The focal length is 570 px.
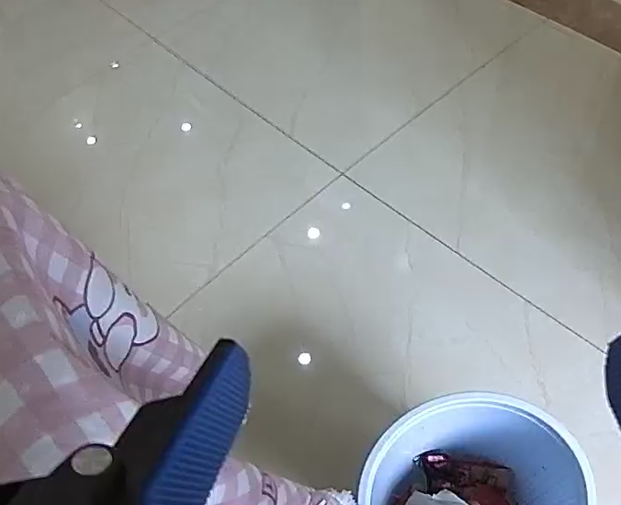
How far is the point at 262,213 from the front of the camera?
3.529 feet

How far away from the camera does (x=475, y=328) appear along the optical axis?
88.7cm

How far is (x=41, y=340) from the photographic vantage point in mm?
168

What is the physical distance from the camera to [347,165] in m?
1.12

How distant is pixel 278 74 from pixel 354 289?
2.047ft

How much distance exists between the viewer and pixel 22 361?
0.16m

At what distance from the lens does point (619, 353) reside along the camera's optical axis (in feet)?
0.31

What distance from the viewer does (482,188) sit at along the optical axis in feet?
3.44

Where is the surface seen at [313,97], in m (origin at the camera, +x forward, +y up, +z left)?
(1.252, 0.350, -0.002)

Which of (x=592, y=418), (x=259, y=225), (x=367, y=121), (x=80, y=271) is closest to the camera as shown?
(x=80, y=271)

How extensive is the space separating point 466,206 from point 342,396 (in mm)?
431

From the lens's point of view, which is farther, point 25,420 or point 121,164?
point 121,164

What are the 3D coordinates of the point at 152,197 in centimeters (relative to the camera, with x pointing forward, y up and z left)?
(113.5, 10.7, 32.8)

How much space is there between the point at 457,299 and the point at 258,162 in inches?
19.56

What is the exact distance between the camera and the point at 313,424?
0.83 metres

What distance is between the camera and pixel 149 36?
1.50 metres

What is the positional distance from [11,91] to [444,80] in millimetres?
1220

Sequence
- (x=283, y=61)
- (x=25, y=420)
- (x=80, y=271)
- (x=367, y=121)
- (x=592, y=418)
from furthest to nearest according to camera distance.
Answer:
(x=283, y=61), (x=367, y=121), (x=592, y=418), (x=80, y=271), (x=25, y=420)

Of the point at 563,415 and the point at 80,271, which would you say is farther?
the point at 563,415

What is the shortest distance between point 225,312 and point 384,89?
0.63m

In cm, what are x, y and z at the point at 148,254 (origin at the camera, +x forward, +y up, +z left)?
(105.3, -0.8, 31.2)

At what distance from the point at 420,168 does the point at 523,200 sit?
21.3 centimetres

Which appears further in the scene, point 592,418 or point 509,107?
point 509,107
